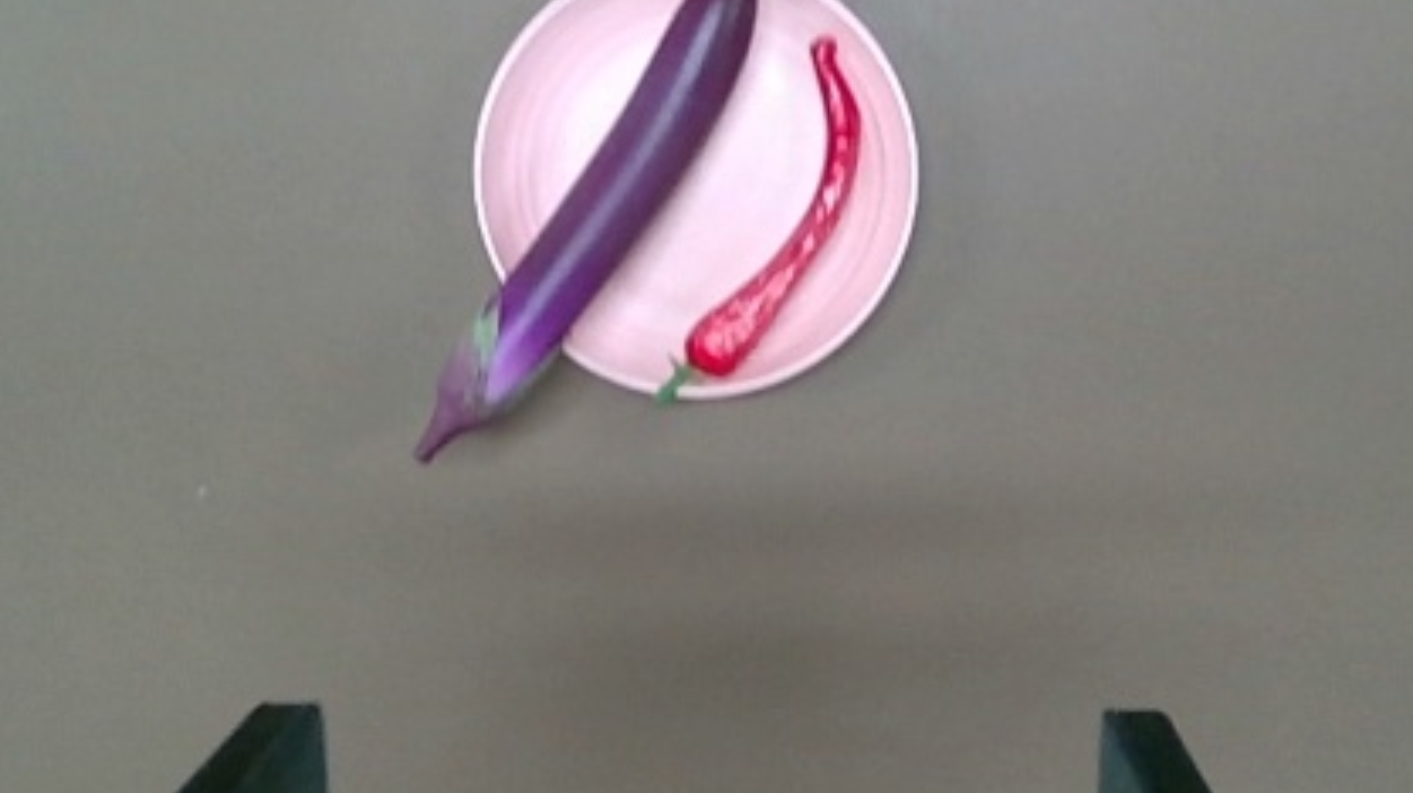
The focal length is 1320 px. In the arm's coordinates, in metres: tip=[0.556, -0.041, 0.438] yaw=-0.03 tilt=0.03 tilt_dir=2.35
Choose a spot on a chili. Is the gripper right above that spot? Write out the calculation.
Chili: pixel (797, 259)
Spot straight below the gripper: (803, 318)
Error right in the image ~ -0.002 m
Error up in the image ~ 0.027 m
Image right, in the arm's axes = (cos(yaw), sin(yaw)) = (cos(-0.03), sin(-0.03)) = (1.000, -0.030)
Image up, in the arm's axes = (-sin(yaw), cos(yaw)) = (0.030, 1.000)
Move = error right * image right + error up * image up = -0.002 * (1.000, -0.030) + 0.027 * (0.030, 1.000) = (-0.001, 0.027) m
Target = tip + move = (0.556, -0.041) + (-0.001, 0.027) = (0.555, -0.014) m
Length of the move = sqrt((-0.001)**2 + 0.027**2) = 0.027 m
Lined up (within 0.02 m)? 0.027 >= 0.02, so no
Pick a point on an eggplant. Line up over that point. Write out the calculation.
Eggplant: pixel (615, 194)
Spot straight below the gripper: (803, 318)
Error right in the image ~ -0.079 m
Error up in the image ~ 0.058 m
Image right, in the arm's axes = (cos(yaw), sin(yaw)) = (cos(-0.03), sin(-0.03)) = (1.000, -0.030)
Image up, in the arm's axes = (-sin(yaw), cos(yaw)) = (0.030, 1.000)
Move = error right * image right + error up * image up = -0.079 * (1.000, -0.030) + 0.058 * (0.030, 1.000) = (-0.077, 0.060) m
Target = tip + move = (0.556, -0.041) + (-0.077, 0.060) = (0.479, 0.019) m
Length of the move = sqrt((-0.077)**2 + 0.060**2) = 0.098 m
Lined up before the move (within 0.02 m)? 0.098 >= 0.02, so no
